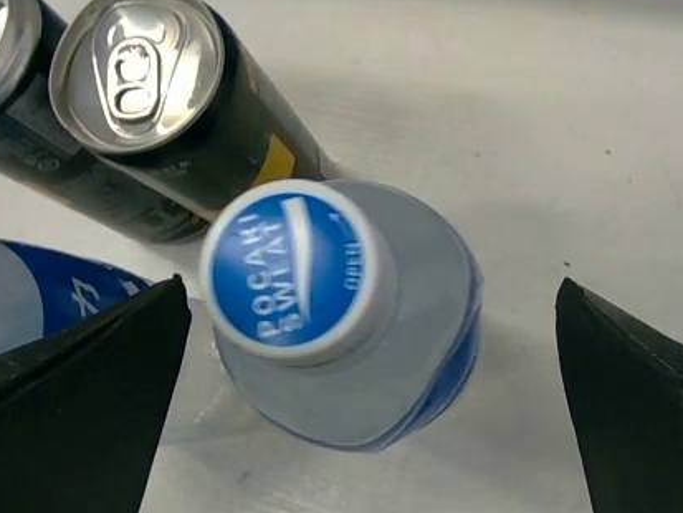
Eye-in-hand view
Right now, the Pocari Sweat bottle at pixel (343, 288) is 0.050 m from the gripper tips.
